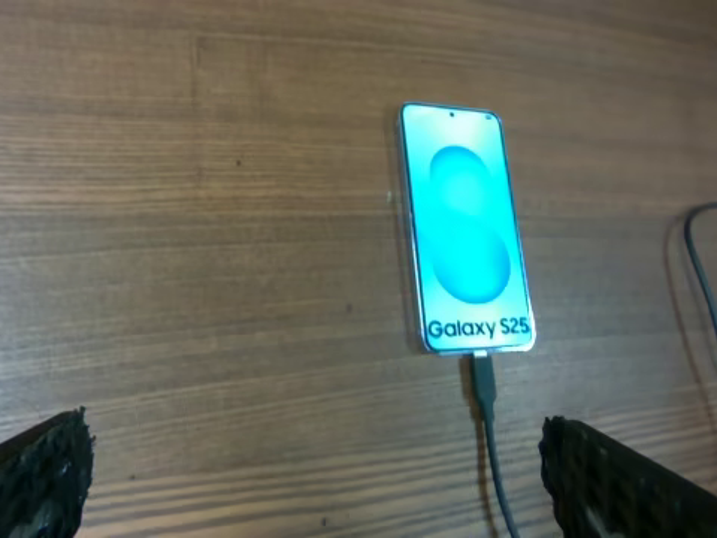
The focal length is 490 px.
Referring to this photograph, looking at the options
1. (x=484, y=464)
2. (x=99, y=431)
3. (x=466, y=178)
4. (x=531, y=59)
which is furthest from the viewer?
(x=531, y=59)

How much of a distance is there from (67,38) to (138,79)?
3.9 centimetres

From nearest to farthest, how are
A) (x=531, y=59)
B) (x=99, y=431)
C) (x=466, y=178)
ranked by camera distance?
(x=99, y=431)
(x=466, y=178)
(x=531, y=59)

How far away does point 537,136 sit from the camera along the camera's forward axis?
13.07 inches

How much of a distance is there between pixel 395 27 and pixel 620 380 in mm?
263

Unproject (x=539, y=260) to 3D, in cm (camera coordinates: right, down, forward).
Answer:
(11.2, -0.5, 30.8)

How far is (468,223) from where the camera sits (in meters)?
0.283

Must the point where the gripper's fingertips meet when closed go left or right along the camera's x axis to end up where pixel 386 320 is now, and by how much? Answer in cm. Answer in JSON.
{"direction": "right", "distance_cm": 2.2}

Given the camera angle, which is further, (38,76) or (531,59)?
(531,59)

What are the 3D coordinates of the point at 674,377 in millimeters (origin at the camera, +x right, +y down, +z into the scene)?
(205, 71, 327)

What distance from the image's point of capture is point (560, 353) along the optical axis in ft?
0.975

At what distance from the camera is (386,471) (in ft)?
0.790

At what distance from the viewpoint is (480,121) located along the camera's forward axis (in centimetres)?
30.3

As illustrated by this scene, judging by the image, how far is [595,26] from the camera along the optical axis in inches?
15.09

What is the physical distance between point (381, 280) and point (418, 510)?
0.118 meters

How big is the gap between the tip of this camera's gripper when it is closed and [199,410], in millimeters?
140

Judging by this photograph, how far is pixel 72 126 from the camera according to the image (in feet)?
0.731

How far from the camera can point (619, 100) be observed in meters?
0.372

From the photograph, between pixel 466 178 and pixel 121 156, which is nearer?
pixel 121 156

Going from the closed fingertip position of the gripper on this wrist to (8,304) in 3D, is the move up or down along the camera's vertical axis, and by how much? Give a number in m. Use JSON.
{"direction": "up", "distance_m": 0.019}

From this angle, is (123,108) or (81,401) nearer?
(81,401)

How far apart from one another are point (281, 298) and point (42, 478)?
167mm

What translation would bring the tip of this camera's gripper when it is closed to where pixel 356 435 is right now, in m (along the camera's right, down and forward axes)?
(0.006, 0.048, 0.145)

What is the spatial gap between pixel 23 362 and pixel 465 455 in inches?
8.50

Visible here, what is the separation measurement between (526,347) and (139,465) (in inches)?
8.14

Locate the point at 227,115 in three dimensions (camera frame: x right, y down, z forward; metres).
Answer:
(-0.070, -0.081, 0.253)

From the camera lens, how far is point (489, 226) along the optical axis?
0.944 feet
